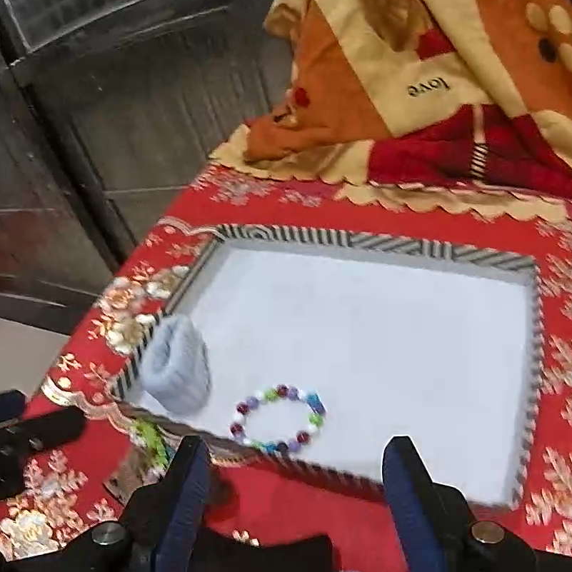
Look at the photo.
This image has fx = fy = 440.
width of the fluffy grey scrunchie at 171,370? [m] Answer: Approx. 0.06 m.
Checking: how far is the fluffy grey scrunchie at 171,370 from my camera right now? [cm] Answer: Approx. 34 cm.
